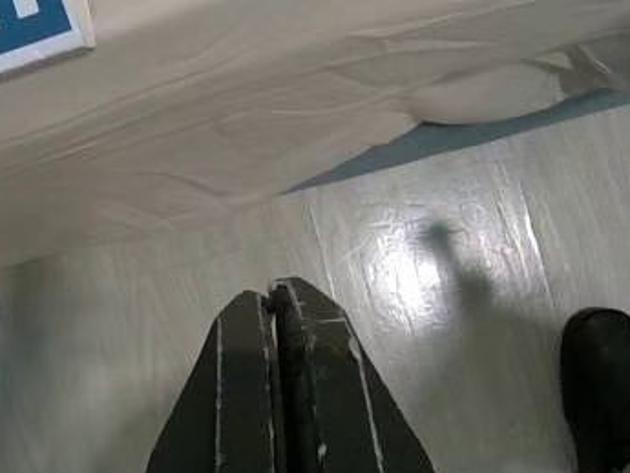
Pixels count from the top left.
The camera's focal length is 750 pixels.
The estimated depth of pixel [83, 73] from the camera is 0.25 m.
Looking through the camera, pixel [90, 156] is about 0.30 m away.
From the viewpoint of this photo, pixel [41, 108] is 0.25 m away.
